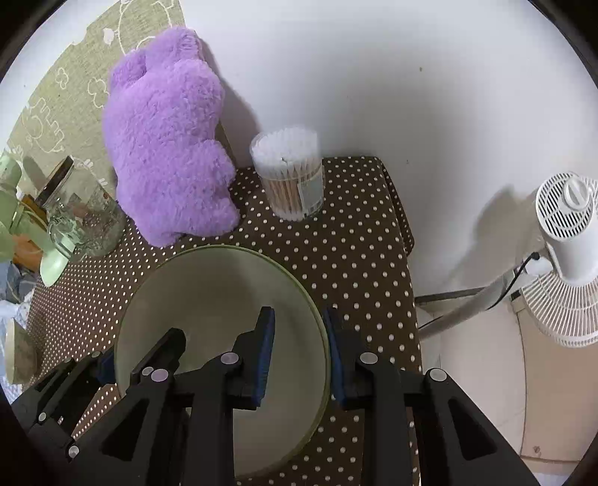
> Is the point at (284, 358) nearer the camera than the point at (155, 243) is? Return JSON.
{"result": true}
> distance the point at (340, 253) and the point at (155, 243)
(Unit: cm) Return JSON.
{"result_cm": 19.3}
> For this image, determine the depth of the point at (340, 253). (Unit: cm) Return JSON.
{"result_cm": 19.1}
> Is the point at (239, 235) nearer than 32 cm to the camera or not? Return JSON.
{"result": true}
